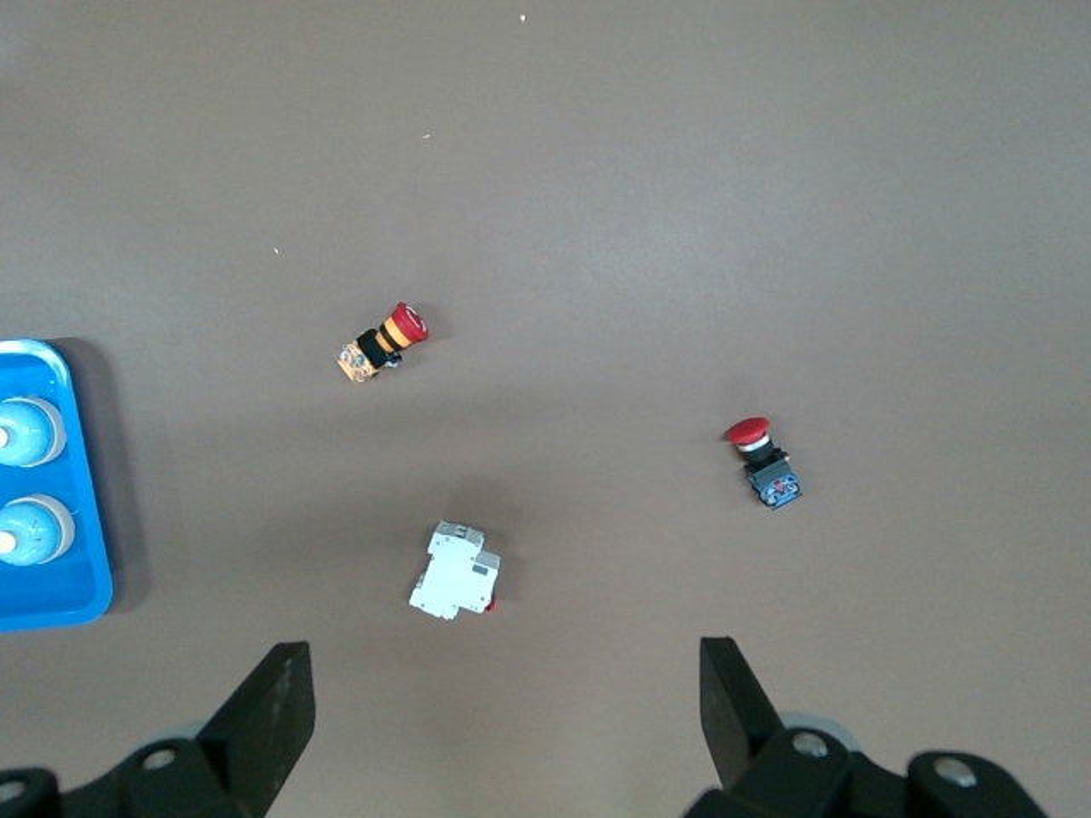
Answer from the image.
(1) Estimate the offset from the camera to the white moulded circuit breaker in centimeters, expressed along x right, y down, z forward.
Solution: [-7.9, 14.9, 58.9]
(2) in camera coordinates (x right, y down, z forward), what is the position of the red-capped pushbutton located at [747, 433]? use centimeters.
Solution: [17.2, 1.9, 57.4]
